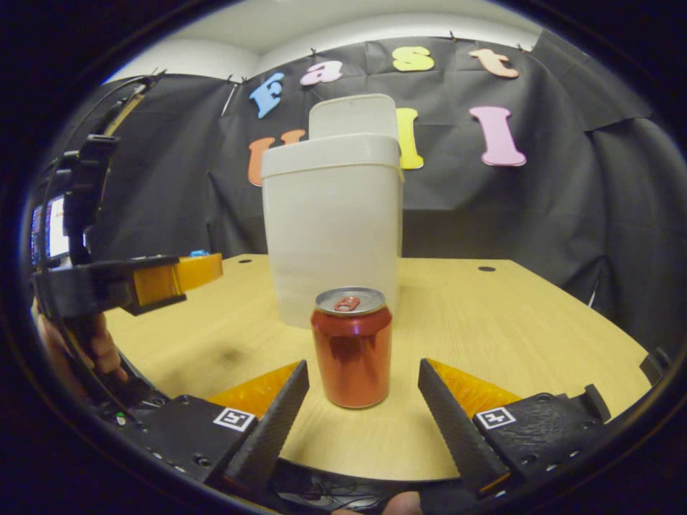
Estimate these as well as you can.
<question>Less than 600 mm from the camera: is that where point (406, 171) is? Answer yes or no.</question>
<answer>No</answer>
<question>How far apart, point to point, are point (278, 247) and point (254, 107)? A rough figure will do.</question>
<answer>1195 mm</answer>
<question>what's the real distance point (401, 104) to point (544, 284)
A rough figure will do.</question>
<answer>845 mm</answer>
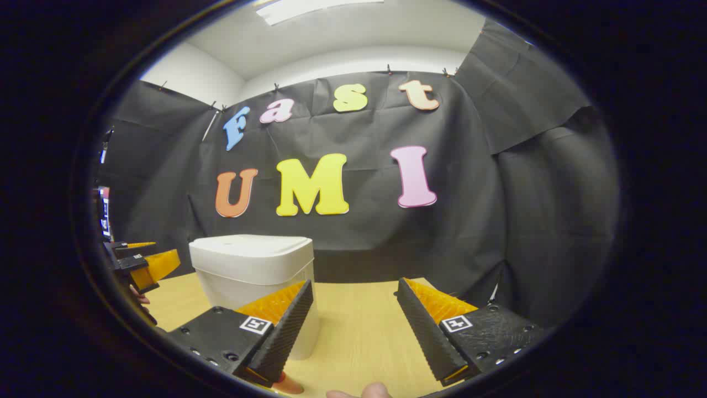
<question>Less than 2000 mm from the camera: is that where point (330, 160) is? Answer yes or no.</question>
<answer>Yes</answer>
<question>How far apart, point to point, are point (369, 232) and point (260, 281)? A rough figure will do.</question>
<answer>555 mm</answer>
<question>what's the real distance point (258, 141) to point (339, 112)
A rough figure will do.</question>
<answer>487 mm</answer>
